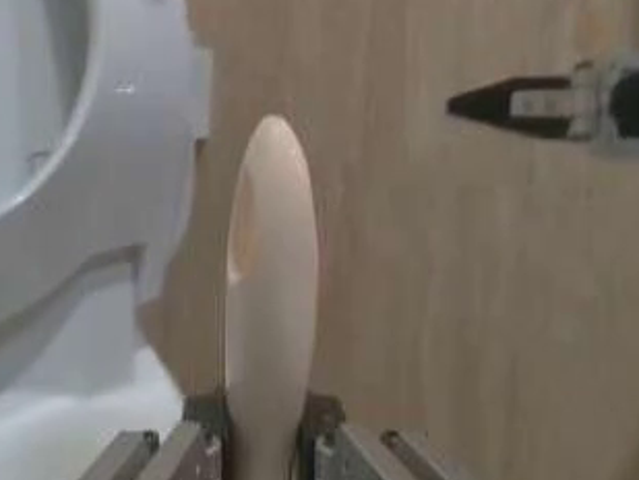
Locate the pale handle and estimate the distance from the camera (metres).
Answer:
(267,261), 0.168 metres

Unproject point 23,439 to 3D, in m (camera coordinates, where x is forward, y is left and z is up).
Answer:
(0.442, 0.202, -0.102)

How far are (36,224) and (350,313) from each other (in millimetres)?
468

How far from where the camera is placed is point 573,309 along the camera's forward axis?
0.706 m

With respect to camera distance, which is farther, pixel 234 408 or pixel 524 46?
pixel 524 46

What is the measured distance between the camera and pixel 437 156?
2.467 ft

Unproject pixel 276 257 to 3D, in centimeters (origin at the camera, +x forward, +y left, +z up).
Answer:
(16.8, 1.1, -0.3)

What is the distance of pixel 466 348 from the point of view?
2.495ft

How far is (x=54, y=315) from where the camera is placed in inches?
18.33

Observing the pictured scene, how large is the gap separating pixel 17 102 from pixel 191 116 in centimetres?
12.7

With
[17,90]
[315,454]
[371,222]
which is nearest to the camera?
[315,454]

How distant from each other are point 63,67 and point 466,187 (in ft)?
1.456

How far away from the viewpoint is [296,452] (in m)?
0.182

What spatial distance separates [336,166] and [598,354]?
31.3 cm

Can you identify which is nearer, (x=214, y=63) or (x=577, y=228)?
(x=577, y=228)

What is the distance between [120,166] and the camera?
45.8 cm

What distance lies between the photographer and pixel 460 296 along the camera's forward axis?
0.758 metres

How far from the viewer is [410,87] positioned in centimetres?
75.6
